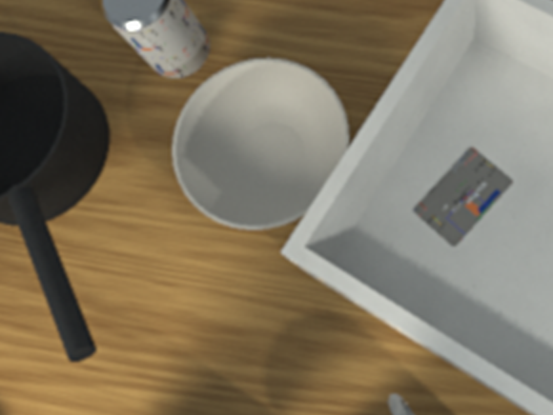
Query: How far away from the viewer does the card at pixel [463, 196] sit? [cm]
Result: 70.9 cm.
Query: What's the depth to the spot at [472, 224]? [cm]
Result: 70.1 cm.
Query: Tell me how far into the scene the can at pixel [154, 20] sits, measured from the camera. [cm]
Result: 69.3 cm.
